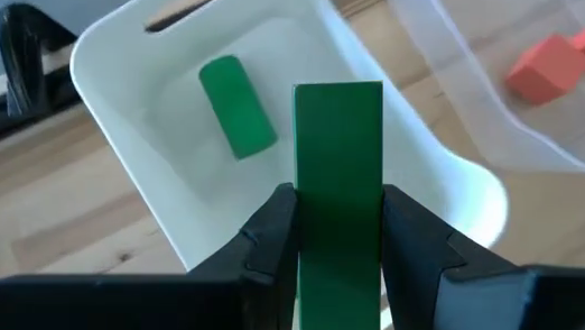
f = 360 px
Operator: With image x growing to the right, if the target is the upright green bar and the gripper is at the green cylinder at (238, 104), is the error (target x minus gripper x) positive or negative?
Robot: Positive
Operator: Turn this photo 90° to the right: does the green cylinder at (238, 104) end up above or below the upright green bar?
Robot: Above
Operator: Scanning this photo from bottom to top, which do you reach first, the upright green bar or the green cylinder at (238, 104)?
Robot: The upright green bar
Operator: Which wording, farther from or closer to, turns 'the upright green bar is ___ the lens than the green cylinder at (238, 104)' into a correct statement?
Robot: Closer to
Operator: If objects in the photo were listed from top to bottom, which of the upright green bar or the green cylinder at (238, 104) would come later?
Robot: The upright green bar
